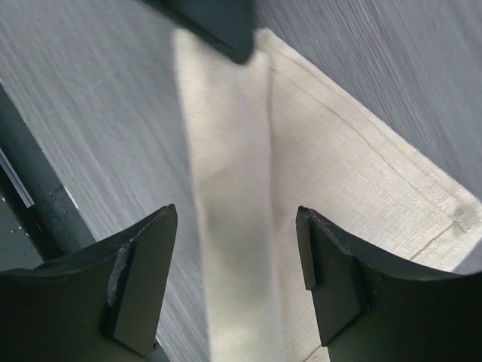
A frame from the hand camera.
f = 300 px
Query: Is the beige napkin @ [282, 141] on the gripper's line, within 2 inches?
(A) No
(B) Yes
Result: B
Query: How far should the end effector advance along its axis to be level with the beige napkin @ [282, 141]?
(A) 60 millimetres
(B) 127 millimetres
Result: A
